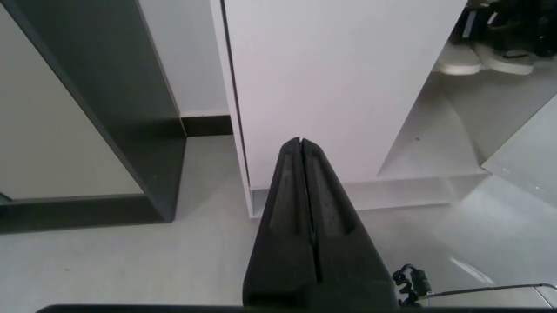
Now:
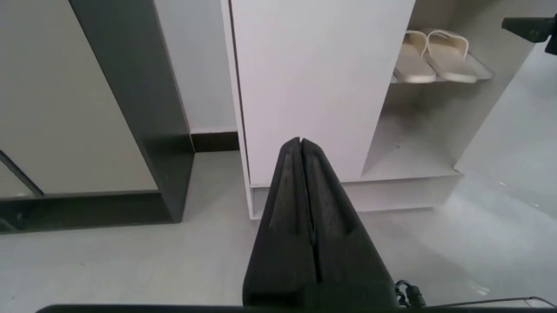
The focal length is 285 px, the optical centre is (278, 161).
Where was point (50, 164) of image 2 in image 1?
[11, 170]
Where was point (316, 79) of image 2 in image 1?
[334, 74]
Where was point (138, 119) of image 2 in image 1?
[111, 119]
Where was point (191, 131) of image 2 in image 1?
[180, 114]
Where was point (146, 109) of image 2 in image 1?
[122, 103]
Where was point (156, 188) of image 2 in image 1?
[140, 191]
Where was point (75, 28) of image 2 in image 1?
out of view
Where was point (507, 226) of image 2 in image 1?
[530, 225]
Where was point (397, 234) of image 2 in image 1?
[410, 234]
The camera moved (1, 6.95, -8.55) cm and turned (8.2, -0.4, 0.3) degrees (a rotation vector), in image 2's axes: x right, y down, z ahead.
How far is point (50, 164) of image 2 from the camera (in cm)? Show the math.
Same point in image 1: (11, 170)
Lens distortion: small
With the camera's turn undone = (11, 170) rotated by (-8.2, 0.4, -0.3) degrees = (11, 213)
Shift in y = 213 − 164 = 49 px
Pixels from centre = 213 − 161 = 52 px
Depth = (focal length × move down − pixels from centre × move ahead) ÷ shift = (285 × 6.95 − 52 × (-8.55)) ÷ 49 = (1980.75 − (-444.6)) ÷ 49 = 2425.35 ÷ 49 = 49.5 cm
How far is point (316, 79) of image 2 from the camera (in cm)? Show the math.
Same point in image 1: (334, 74)
Lens distortion: small
With the camera's turn undone = (334, 74) rotated by (-8.2, 0.4, -0.3) degrees = (334, 117)
Shift in y = 117 − 79 = 38 px
Pixels from centre = 117 − 161 = -44 px
Depth = (focal length × move down − pixels from centre × move ahead) ÷ shift = (285 × 6.95 − (-44) × (-8.55)) ÷ 38 = (1980.75 − 376.2) ÷ 38 = 1604.55 ÷ 38 = 42.2 cm
